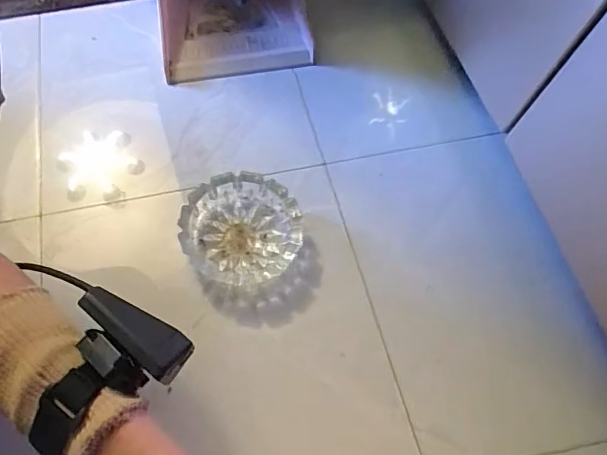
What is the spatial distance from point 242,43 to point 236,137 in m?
0.217

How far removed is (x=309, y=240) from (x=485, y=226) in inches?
9.52

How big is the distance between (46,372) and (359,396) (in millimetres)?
376

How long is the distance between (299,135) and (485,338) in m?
0.354

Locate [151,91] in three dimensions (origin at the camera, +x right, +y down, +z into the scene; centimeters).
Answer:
(-24.3, -21.7, 70.6)

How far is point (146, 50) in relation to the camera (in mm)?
717

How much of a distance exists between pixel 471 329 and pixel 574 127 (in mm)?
251

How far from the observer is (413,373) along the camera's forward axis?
551 millimetres

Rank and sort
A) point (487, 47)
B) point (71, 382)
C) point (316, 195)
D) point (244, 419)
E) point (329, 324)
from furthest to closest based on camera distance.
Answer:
point (487, 47)
point (316, 195)
point (329, 324)
point (244, 419)
point (71, 382)

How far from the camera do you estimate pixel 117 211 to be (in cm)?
62.5

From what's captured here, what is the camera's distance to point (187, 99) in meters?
0.705

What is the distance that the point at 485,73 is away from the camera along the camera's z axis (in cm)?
114.5

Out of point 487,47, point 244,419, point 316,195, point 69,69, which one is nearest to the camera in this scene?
point 244,419

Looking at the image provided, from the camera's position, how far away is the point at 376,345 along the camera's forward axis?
560 millimetres

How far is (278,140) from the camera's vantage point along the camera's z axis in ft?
2.199

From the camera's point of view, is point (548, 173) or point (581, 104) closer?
point (581, 104)

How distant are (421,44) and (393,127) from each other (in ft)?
1.319

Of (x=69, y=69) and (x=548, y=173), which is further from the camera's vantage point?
(x=69, y=69)

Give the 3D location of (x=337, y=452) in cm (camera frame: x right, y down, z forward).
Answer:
(3.4, 24.1, 50.7)

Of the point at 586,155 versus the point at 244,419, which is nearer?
the point at 244,419

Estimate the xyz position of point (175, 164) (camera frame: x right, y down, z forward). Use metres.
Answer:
(-0.188, -0.092, 0.651)

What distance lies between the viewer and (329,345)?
1.822ft

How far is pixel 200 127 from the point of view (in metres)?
0.680
